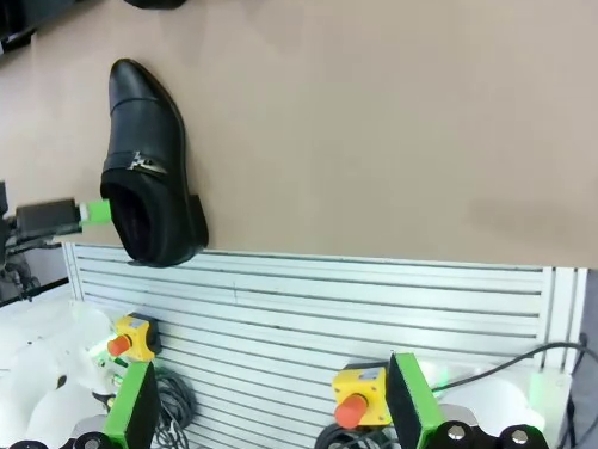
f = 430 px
depth from camera for point column 165, row 128 Answer: roughly 493 mm
Point column 165, row 128 and point column 531, row 289: distance? Answer: roughly 493 mm
Estimate the distance between the camera and point column 229, row 25. Answer: roughly 452 mm
Which is closest to the camera between point column 358, row 331 and point column 531, row 289? Answer: point column 531, row 289
Estimate, in the real 3D scene, the distance from point column 358, row 331 to point column 229, row 25. Answer: roughly 449 mm
what depth is point column 414, row 123 at Answer: roughly 388 mm
How far is point column 332, row 303 to point column 414, row 123? Answer: roughly 329 mm
Which of point column 332, row 303 and point column 447, row 185 is the camera farther from? Answer: point column 332, row 303
